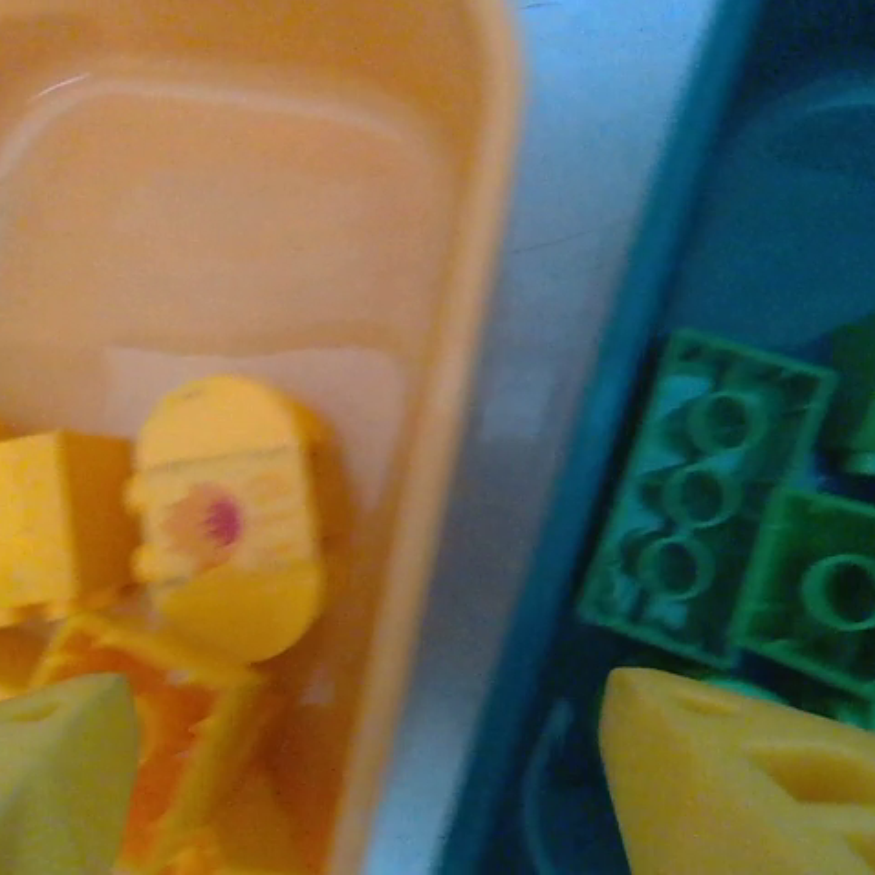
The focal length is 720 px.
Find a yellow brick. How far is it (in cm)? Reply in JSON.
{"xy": [44, 535], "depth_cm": 16.2}
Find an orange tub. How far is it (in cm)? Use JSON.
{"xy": [61, 207], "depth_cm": 20.0}
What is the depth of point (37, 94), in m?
0.20
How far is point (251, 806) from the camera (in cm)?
15.9
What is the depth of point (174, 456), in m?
0.16
